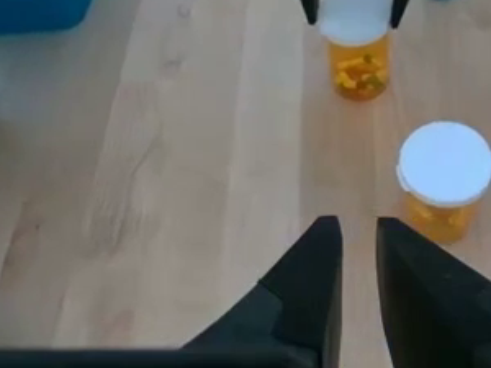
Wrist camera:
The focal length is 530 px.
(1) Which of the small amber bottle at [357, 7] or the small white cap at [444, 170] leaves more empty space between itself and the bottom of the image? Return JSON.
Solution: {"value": "the small amber bottle"}
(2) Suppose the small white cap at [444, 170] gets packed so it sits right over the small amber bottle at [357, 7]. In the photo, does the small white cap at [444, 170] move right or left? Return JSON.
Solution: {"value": "left"}
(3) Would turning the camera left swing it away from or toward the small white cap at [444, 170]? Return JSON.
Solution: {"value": "away from"}
